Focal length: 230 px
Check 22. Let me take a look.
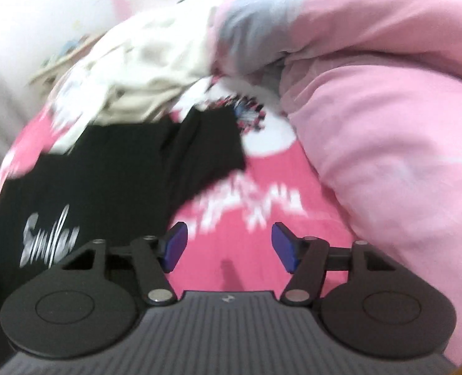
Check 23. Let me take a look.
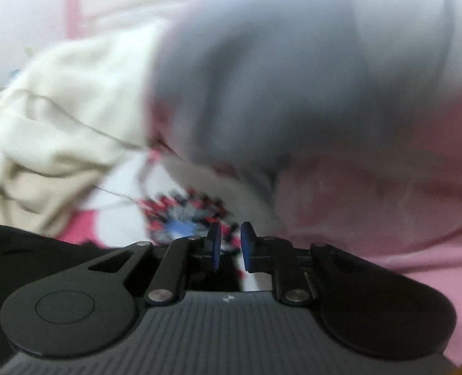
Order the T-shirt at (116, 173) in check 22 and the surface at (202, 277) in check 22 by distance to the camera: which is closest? the surface at (202, 277) in check 22
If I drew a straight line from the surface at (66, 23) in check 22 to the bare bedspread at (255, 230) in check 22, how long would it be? 1.896 meters
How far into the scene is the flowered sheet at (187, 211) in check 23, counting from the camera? 0.216 meters
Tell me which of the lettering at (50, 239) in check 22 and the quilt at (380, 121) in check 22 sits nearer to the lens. the quilt
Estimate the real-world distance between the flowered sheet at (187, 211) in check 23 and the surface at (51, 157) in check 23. 0.172 meters
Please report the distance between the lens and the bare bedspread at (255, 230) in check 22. 0.241 meters
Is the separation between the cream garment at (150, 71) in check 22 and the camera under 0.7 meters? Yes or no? yes
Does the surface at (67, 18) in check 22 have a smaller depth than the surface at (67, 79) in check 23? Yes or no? no
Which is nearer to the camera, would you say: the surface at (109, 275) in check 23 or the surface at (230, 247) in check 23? the surface at (109, 275) in check 23
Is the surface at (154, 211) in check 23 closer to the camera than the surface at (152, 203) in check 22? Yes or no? yes
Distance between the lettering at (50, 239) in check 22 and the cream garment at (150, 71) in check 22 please 0.358 meters
